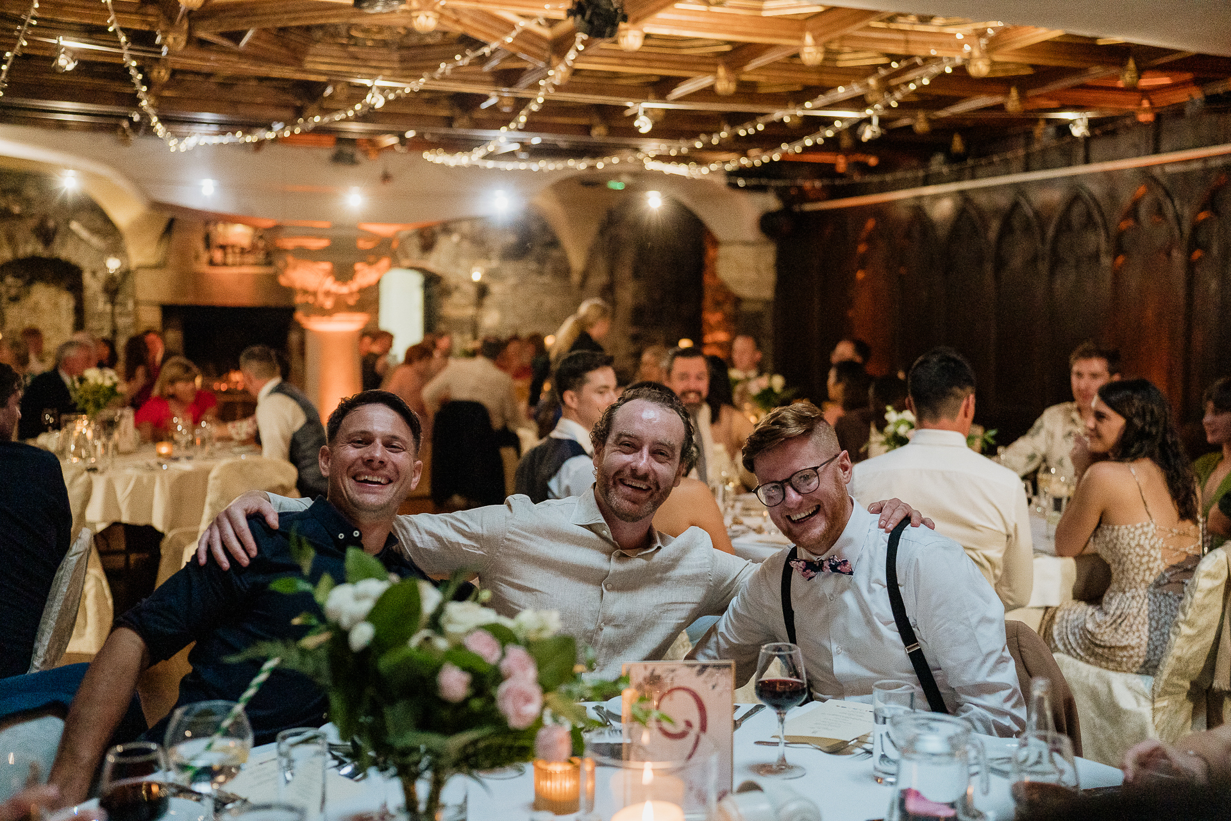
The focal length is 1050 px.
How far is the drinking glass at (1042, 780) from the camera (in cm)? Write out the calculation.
Opposite edges: (1040, 731), (1040, 816)
True size ≈ 11.6 cm
Apparent size = 816 - 731 = 85 px
Depth = focal length × true size / apparent size = 1050 × 11.6 / 85 = 143.3 cm
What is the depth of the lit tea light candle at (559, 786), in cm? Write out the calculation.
Opposite edges: (557, 761), (557, 814)
True size ≈ 7.6 cm
Apparent size = 814 - 761 = 53 px
Depth = focal length × true size / apparent size = 1050 × 7.6 / 53 = 150.6 cm
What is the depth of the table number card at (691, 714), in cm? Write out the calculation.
Opposite edges: (718, 660), (718, 796)
True size ≈ 20.4 cm
Apparent size = 796 - 660 = 136 px
Depth = focal length × true size / apparent size = 1050 × 20.4 / 136 = 157.5 cm
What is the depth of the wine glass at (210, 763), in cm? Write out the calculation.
Opposite edges: (208, 700), (208, 819)
True size ≈ 15.6 cm
Apparent size = 819 - 700 = 119 px
Depth = focal length × true size / apparent size = 1050 × 15.6 / 119 = 137.6 cm
